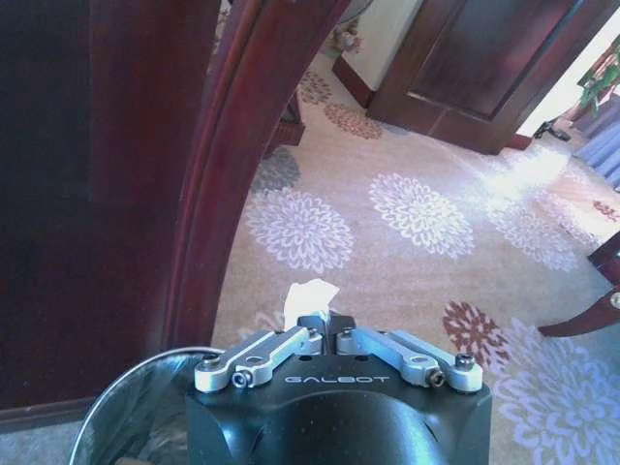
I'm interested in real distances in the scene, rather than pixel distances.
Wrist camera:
Please give distance of point (404, 138) from point (485, 246).
0.70 m
What's the distance from my viewpoint to point (404, 138)?
1.85 m
What's the z-distance of point (548, 190) from the camera?
2.14 m
Estimate depth: point (459, 269).
1.24 m
i need the depth for point (487, 114)
1.98 m
